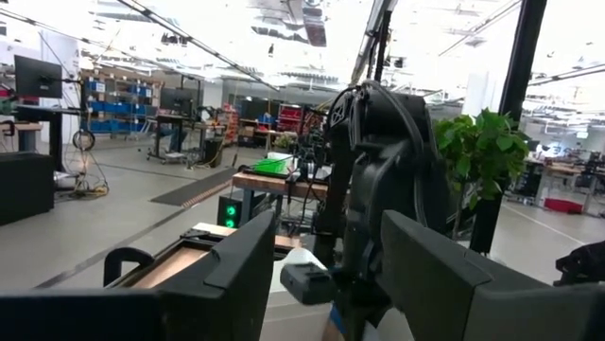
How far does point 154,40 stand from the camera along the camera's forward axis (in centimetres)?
508.5

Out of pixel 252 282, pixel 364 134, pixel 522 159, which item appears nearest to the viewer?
pixel 252 282

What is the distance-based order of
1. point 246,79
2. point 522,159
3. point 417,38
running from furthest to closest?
point 246,79 > point 417,38 > point 522,159

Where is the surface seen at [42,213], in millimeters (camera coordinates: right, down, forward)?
(-2499, 386, 2883)

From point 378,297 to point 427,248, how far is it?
24.9cm

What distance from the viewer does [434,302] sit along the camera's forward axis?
2.85 inches

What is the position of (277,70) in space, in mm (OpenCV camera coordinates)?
(-470, -1779, 5324)

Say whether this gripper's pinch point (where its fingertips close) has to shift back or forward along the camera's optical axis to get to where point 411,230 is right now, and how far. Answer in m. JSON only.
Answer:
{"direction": "back", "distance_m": 0.023}

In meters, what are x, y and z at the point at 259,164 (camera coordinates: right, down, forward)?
(-0.311, -0.060, 2.127)

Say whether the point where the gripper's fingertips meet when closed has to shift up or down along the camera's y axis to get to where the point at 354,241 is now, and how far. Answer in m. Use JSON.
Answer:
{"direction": "down", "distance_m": 0.050}

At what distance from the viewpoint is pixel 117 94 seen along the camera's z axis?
5125 millimetres

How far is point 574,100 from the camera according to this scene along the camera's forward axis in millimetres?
4629

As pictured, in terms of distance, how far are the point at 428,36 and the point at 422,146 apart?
16.735 feet

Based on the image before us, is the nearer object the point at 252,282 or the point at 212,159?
the point at 252,282

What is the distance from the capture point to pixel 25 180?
2.698 metres

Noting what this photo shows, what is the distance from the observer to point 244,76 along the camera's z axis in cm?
545.2

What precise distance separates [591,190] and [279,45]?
5.573 metres

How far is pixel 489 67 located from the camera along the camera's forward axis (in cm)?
437.9

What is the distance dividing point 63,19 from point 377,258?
19.462ft

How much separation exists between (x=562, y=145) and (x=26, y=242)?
6858 mm

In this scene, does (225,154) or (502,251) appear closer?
(502,251)

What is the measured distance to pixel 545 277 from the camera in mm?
2791

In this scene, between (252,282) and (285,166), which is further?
(285,166)

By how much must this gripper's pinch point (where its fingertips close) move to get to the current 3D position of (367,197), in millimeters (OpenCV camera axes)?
(52, 5, 192)

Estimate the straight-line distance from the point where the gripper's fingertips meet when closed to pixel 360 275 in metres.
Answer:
0.210

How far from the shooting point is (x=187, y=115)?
17.857 ft

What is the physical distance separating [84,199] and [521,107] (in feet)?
13.096
